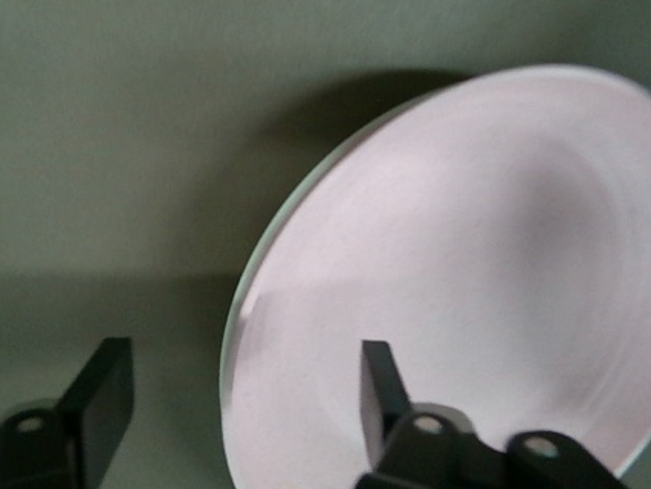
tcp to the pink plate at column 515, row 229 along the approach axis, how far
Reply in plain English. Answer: Close to 5.5 centimetres.
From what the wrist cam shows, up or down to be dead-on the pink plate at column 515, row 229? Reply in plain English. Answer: Up, toward the pink plate at column 515, row 229.
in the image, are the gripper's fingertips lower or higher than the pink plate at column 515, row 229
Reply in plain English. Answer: In the image, the gripper's fingertips appear lower than the pink plate at column 515, row 229.
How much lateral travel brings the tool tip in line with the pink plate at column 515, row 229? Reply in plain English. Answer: 9.6 centimetres right to line up with the pink plate at column 515, row 229.
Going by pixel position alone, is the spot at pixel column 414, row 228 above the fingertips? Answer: Yes.
